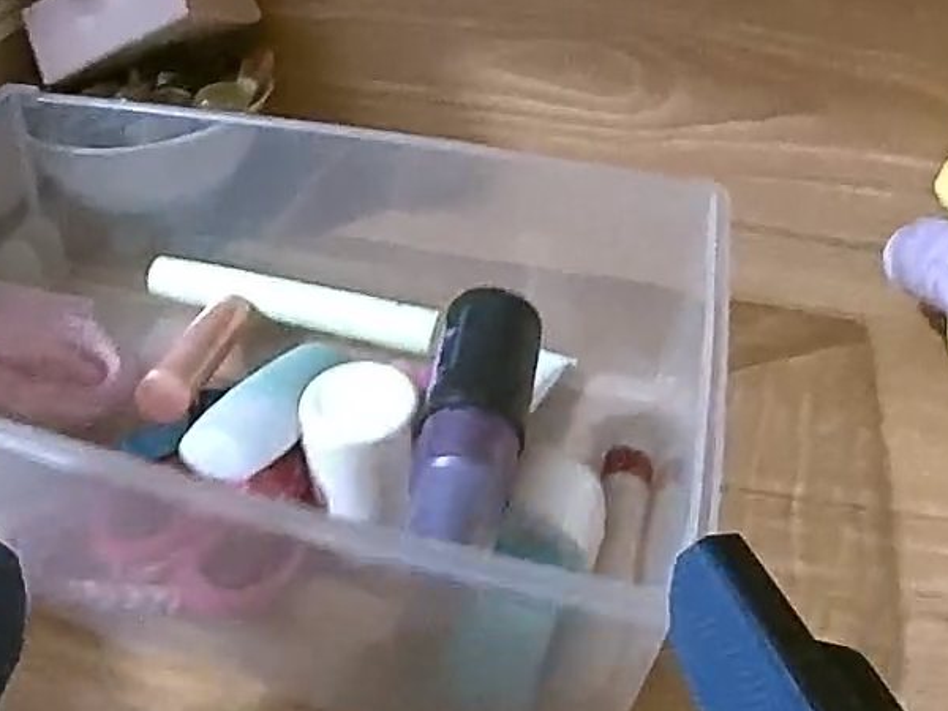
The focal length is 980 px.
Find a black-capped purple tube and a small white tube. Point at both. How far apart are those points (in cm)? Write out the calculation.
Black-capped purple tube: at (487, 351), depth: about 23.3 cm
Small white tube: at (356, 416), depth: about 23.2 cm
Offset in the image plane: about 3.5 cm
Depth offset = 23.3 - 23.2 = 0.1 cm
Distance = sqrt(offset in the image plane^2 + depth offset^2) = sqrt(3.5^2 + 0.1^2) = 3.5 cm
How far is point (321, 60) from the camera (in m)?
0.420
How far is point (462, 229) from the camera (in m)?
0.310
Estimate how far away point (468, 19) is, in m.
0.388
